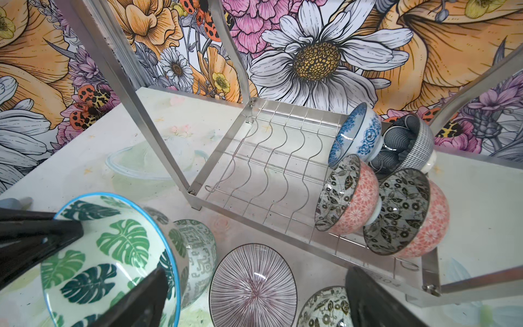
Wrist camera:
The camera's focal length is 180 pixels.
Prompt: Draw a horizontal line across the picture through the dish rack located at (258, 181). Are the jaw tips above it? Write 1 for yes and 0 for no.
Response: 0

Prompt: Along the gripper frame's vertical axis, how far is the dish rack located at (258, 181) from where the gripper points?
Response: 10.6 cm down

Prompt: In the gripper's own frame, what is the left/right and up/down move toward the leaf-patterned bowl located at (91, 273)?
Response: 14.4 cm left, 5.8 cm down

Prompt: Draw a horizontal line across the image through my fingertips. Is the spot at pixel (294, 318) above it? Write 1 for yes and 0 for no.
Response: 0

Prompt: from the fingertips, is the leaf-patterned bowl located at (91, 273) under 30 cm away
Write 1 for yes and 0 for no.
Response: 1

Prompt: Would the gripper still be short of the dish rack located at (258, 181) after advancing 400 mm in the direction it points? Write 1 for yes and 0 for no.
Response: 0

